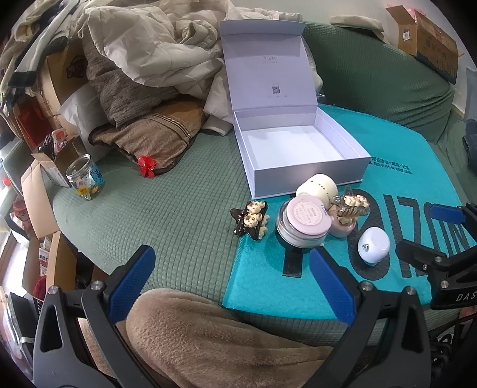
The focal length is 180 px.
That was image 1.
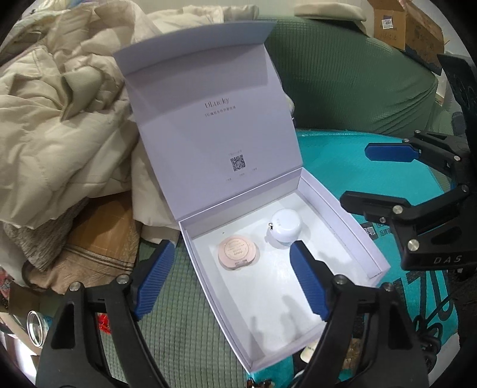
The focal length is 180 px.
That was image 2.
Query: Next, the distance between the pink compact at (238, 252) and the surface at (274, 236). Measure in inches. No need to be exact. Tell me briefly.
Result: About 2 in.
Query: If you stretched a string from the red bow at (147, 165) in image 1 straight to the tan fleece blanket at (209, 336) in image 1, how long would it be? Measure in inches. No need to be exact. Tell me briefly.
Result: Around 12 in.
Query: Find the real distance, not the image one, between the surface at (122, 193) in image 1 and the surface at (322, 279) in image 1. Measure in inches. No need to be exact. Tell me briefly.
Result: Looks like 15 in.
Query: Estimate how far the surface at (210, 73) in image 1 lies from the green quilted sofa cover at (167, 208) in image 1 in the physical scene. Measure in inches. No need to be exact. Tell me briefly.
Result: Roughly 13 in.
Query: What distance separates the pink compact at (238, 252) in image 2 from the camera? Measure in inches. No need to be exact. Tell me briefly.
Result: Roughly 10 in from the viewpoint.
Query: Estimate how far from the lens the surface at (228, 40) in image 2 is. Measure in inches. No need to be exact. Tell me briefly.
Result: Roughly 8 in.
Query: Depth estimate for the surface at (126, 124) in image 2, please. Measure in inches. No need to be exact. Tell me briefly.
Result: The surface at (126, 124) in image 2 sits about 9 in away.
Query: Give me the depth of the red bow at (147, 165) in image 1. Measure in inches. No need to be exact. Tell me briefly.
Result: The red bow at (147, 165) in image 1 sits about 13 in away.
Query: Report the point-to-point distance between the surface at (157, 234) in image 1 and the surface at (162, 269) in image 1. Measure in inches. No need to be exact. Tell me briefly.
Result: About 2 in, straight-line.
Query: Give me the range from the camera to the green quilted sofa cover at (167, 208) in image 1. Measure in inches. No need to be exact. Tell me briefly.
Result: It's roughly 12 in from the lens.
